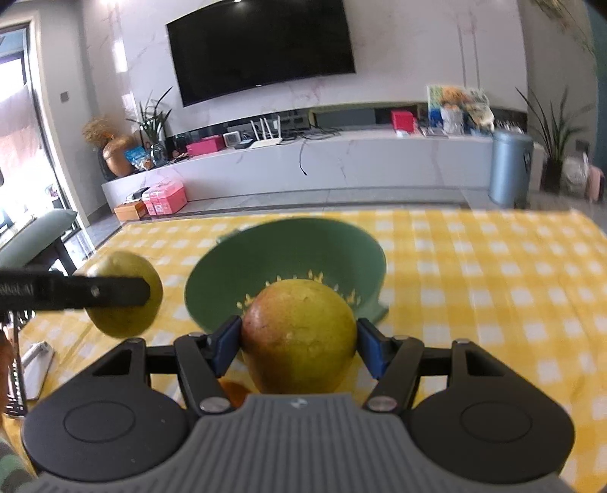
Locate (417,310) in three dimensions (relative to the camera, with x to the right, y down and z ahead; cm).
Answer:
(13.3, 6.2, 29.7)

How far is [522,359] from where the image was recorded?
207mm

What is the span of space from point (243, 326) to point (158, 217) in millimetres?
2084

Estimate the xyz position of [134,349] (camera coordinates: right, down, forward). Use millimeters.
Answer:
(-54, 31, 78)

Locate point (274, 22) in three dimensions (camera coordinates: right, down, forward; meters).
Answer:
(-0.151, -1.404, 1.282)

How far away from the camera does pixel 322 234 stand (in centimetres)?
32.1

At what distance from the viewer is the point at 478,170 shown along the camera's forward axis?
1382 mm

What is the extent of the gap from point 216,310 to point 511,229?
0.474 metres

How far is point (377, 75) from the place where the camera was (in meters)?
1.447

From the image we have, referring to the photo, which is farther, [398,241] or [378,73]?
[378,73]

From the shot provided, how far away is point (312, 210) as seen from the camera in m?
1.512

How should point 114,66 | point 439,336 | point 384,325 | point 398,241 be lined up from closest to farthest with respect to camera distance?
point 439,336 < point 384,325 < point 398,241 < point 114,66

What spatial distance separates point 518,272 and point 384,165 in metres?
1.366

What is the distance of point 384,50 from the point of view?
1335 millimetres

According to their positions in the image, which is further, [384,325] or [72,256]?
[72,256]

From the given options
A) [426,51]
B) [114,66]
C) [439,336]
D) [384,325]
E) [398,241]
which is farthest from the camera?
[114,66]

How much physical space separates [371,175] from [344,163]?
175mm

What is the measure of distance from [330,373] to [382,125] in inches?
74.65

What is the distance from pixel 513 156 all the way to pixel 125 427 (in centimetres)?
161.6

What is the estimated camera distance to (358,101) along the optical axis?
1580mm

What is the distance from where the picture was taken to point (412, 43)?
1259 millimetres

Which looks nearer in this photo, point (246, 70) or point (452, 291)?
point (452, 291)

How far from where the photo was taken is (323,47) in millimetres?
1335
